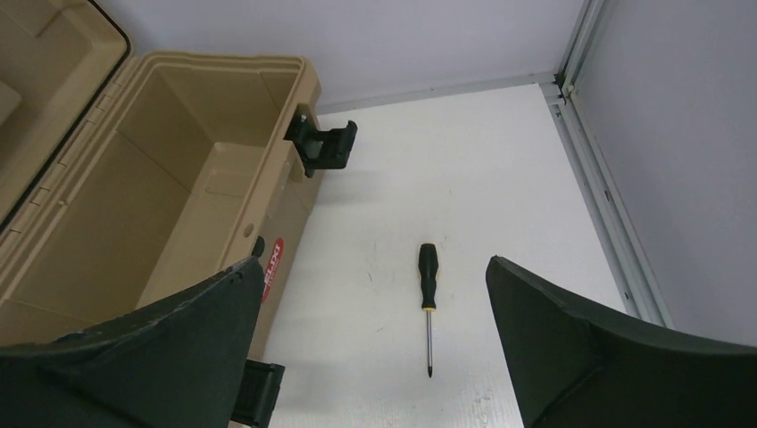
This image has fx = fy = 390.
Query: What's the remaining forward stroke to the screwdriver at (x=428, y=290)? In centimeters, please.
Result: 14.4 cm
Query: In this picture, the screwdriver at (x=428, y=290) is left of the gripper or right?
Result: right
